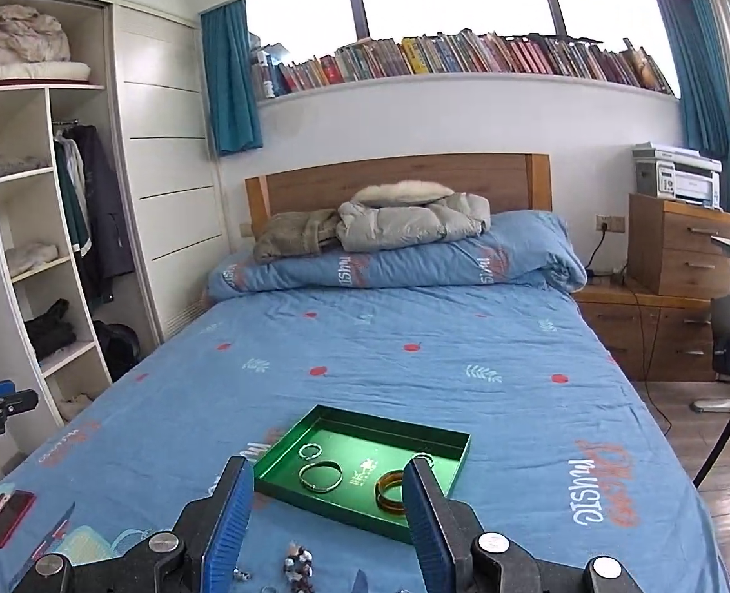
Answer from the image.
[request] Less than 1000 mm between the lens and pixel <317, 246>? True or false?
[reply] False
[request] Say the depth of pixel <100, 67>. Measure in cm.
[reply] Roughly 131.3 cm.
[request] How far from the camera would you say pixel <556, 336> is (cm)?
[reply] It's about 103.5 cm away.
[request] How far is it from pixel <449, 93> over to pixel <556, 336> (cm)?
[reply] Just about 134.7 cm.
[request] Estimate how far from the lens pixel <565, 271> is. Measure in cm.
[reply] I'd say 142.4 cm.
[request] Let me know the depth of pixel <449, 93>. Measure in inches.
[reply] The depth is 69.9 in.
